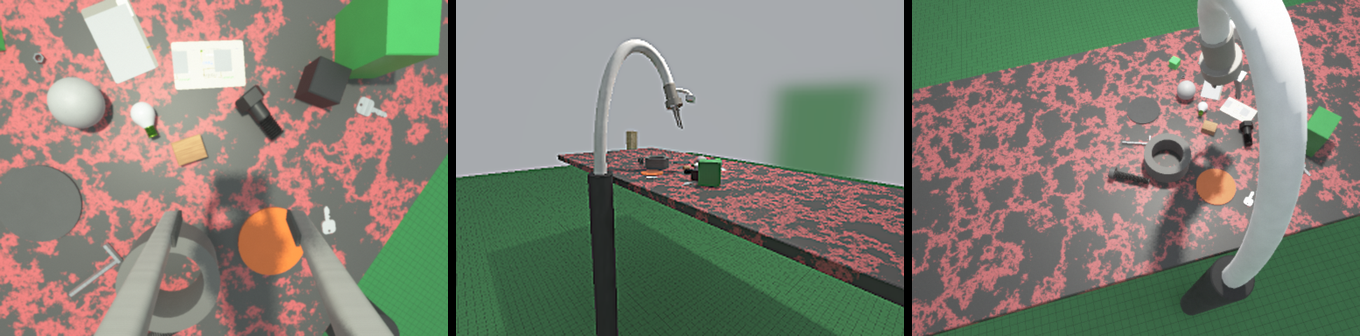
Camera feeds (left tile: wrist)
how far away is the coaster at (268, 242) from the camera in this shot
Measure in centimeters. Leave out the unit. 31.3
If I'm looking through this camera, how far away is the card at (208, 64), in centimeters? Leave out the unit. 28.2
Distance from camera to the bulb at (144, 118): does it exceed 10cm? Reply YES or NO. YES
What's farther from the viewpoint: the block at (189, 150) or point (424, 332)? point (424, 332)
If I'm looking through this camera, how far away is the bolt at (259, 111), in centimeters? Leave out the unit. 27.2
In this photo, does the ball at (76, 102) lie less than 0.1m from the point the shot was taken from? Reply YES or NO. NO
